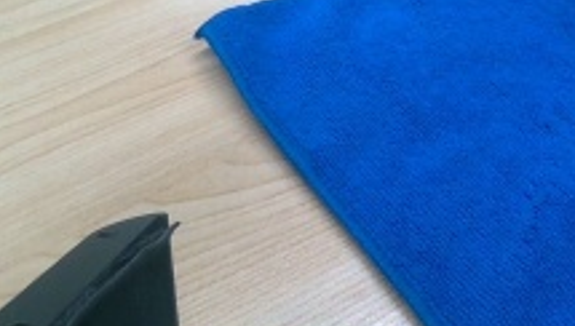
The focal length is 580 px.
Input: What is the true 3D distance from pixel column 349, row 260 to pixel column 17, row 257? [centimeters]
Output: 10.4 cm
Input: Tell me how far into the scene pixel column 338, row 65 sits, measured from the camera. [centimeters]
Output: 23.2 cm
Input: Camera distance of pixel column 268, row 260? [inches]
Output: 7.3 in
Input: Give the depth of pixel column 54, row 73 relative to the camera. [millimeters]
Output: 239 mm
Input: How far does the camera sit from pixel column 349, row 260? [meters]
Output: 0.183 m
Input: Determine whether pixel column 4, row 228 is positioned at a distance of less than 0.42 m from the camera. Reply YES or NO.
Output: YES
